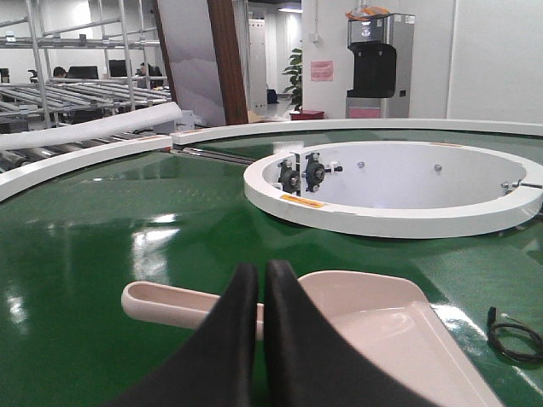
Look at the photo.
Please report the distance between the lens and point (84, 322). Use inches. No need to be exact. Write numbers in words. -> seventeen inches
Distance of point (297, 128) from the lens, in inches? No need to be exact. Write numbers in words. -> sixty-five inches
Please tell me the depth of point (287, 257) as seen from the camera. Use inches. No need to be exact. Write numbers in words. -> twenty-three inches
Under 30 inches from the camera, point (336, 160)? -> no
